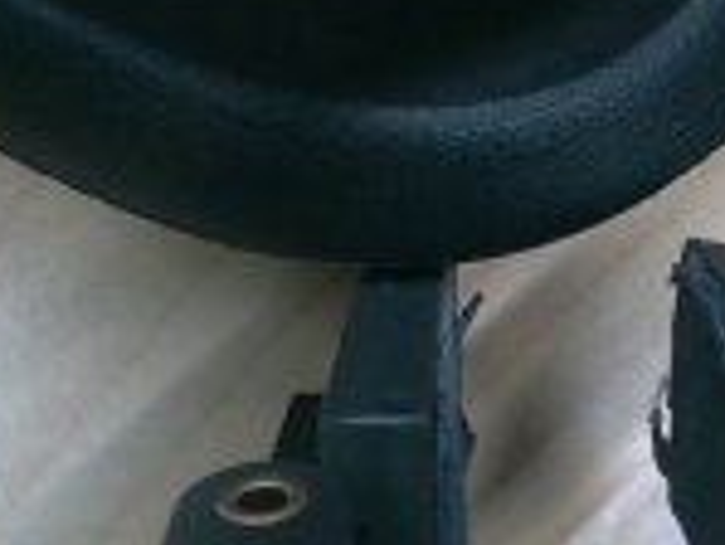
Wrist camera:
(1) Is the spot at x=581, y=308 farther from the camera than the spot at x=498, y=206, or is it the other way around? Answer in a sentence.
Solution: Given the spot at x=581, y=308 and the spot at x=498, y=206, the farther one from the lens is the spot at x=581, y=308.
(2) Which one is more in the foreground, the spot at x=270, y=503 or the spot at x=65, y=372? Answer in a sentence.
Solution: For the spot at x=270, y=503 versus the spot at x=65, y=372, closer to the camera is the spot at x=270, y=503.
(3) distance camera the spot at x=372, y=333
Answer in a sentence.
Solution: From the viewpoint of this photo, the spot at x=372, y=333 is 8.1cm away.
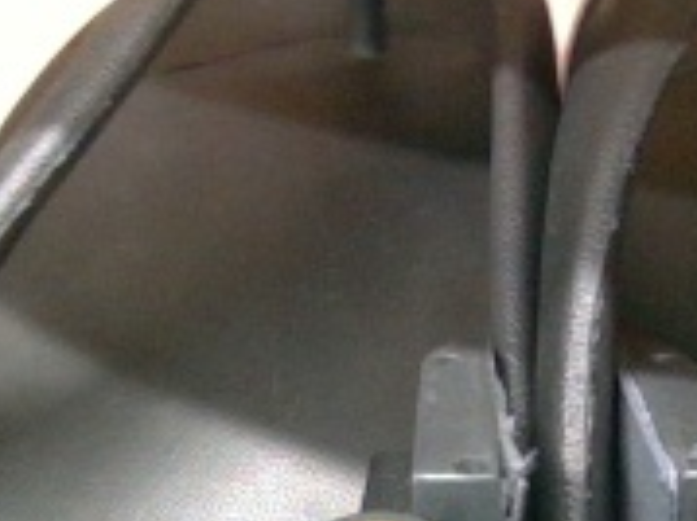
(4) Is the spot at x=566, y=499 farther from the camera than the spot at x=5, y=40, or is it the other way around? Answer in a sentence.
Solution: Given the spot at x=566, y=499 and the spot at x=5, y=40, the farther one from the lens is the spot at x=5, y=40.
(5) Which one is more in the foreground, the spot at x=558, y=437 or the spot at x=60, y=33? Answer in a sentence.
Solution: For the spot at x=558, y=437 versus the spot at x=60, y=33, closer to the camera is the spot at x=558, y=437.
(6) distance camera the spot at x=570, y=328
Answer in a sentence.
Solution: From the viewpoint of this photo, the spot at x=570, y=328 is 8.4cm away.
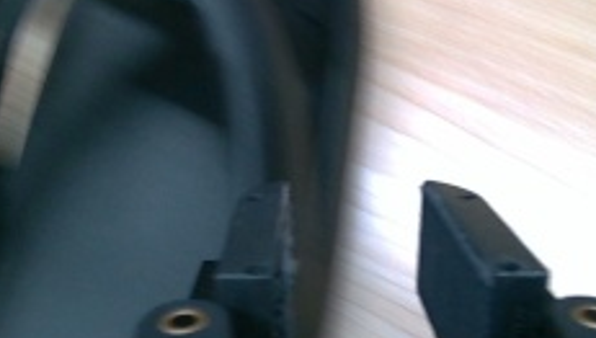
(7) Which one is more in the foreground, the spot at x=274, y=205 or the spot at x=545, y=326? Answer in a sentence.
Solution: For the spot at x=274, y=205 versus the spot at x=545, y=326, closer to the camera is the spot at x=545, y=326.
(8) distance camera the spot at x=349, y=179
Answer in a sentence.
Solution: From the viewpoint of this photo, the spot at x=349, y=179 is 18.8cm away.
